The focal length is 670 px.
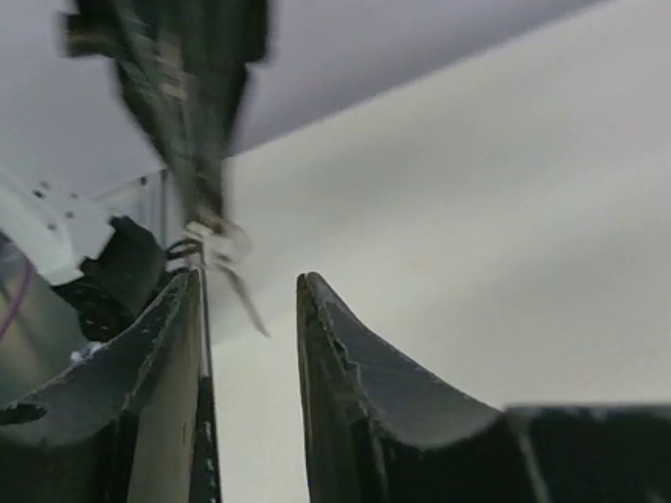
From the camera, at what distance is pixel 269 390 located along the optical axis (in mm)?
572

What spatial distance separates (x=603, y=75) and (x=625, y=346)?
329 mm

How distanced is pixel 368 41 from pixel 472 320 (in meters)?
0.411

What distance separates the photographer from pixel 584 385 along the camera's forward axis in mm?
492

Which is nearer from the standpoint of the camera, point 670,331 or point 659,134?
point 670,331

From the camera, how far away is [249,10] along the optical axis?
0.226 m

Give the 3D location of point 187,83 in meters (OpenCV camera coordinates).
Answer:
(-0.044, -0.050, 0.192)

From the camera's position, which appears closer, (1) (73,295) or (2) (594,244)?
(1) (73,295)

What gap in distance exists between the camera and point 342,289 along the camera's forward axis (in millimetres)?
625

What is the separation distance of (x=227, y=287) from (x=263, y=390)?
13.7cm

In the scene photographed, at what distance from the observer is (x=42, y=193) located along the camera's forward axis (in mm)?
486

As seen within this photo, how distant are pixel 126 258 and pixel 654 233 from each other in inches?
16.57

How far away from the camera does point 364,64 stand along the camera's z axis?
32.90 inches

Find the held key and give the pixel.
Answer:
(229, 247)

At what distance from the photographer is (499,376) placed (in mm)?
516

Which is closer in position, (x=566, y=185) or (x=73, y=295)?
(x=73, y=295)

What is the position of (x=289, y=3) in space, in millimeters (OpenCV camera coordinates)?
(-54, -287, 761)

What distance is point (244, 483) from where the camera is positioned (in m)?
0.521
